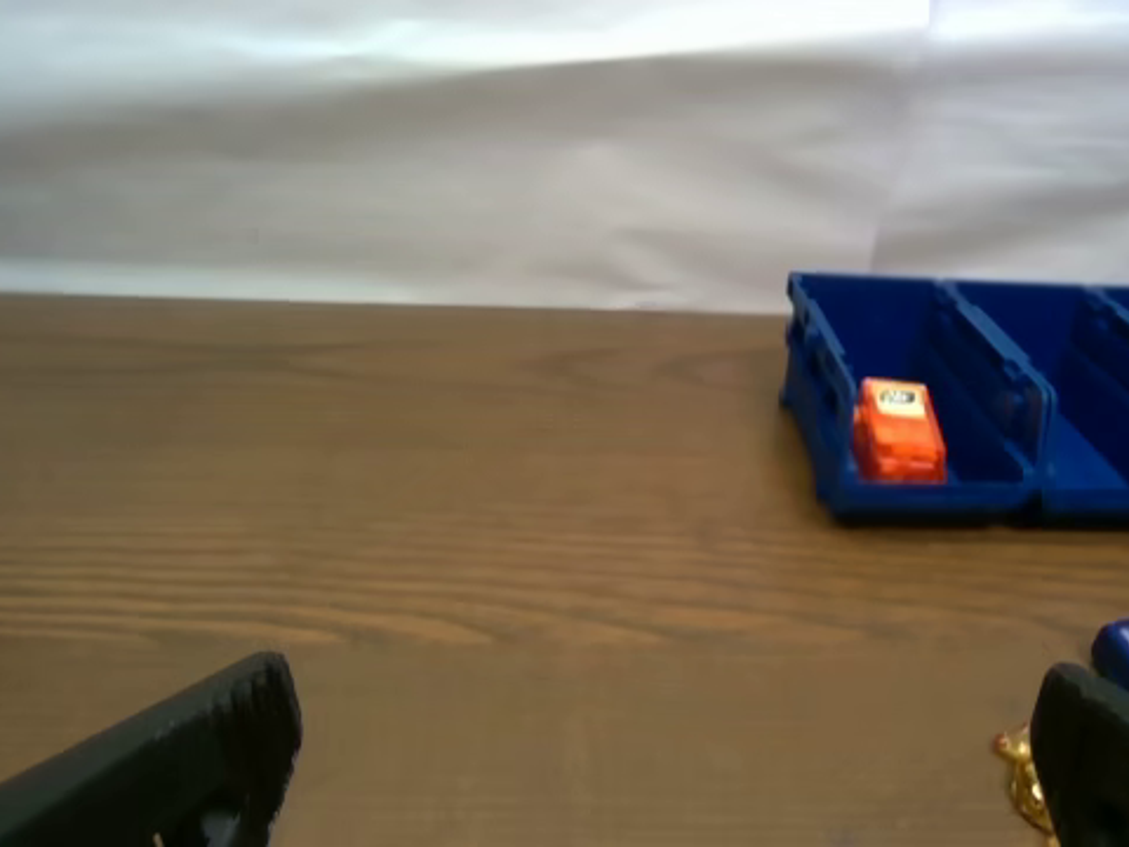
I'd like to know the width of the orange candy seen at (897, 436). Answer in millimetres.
around 44 mm

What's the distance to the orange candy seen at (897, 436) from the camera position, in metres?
around 0.392 m

